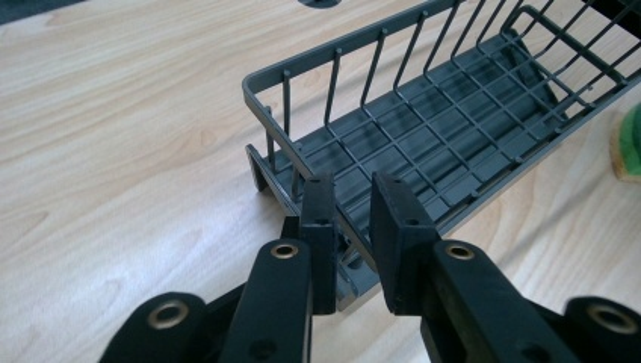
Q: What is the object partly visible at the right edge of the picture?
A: A green and yellow sponge
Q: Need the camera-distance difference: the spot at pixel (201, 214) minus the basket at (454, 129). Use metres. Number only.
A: -0.033
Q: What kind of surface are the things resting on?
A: A light wood-grain tabletop
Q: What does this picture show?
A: A black two-fingered gripper is positioned around the near end of a dark grey wire rack with a tray beneath it, with part of a green and yellow sponge at the right edge.
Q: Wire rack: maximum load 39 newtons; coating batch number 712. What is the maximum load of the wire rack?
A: 39 newtons
